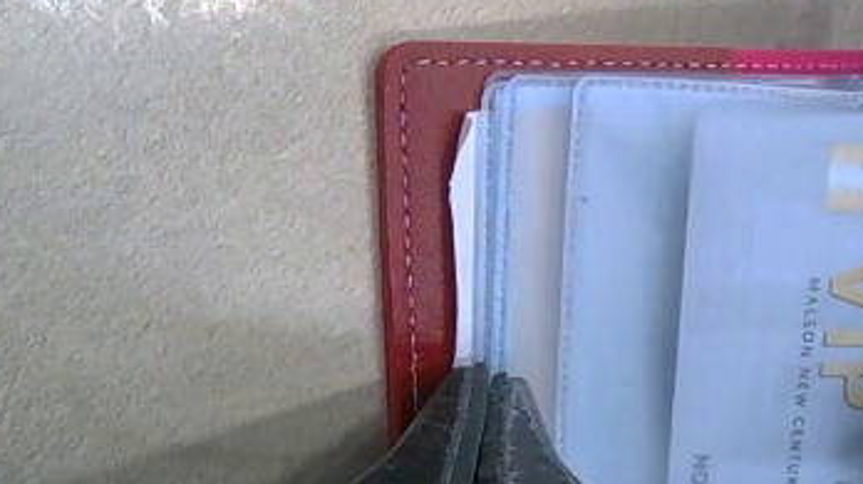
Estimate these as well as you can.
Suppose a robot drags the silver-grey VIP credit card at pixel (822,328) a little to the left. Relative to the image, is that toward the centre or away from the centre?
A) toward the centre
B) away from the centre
A
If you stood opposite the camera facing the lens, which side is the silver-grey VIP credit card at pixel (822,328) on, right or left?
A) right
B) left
B
